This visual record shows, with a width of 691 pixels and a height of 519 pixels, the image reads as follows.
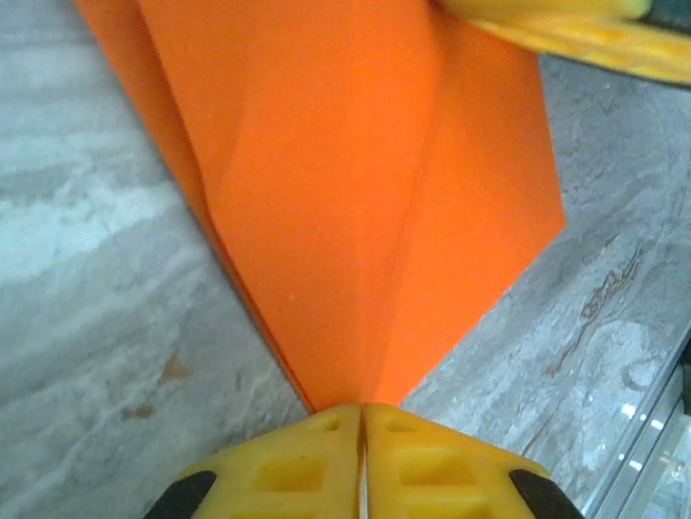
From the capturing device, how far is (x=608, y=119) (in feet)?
0.468

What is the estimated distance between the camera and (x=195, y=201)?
66 mm

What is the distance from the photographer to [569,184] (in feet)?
0.439

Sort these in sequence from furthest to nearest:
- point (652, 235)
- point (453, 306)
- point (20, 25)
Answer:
point (652, 235) > point (453, 306) > point (20, 25)

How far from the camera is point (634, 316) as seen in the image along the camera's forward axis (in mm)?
186

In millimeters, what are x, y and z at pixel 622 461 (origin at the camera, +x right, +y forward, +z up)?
(135, 207, -98)

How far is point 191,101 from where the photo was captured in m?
0.063

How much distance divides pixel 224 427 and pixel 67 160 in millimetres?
48

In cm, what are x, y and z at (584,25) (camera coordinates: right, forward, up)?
(3.9, 7.0, 3.8)

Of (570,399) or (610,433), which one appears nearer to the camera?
(570,399)

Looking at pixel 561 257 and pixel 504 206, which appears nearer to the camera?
pixel 504 206

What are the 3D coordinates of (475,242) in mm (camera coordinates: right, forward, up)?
(32, 108, 4)

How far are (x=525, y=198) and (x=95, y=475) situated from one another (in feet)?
0.371

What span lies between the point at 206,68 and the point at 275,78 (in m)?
0.011

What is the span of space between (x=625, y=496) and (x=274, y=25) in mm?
268

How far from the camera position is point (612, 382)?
0.599 ft

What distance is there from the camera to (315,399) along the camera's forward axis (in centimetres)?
8.5

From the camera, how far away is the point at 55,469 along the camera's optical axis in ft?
0.199

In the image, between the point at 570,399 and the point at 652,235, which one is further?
the point at 652,235

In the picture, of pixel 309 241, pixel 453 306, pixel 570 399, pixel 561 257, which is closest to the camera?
pixel 309 241

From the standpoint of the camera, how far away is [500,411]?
0.426 feet

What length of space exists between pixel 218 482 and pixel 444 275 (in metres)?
0.065

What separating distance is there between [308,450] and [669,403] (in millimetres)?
260
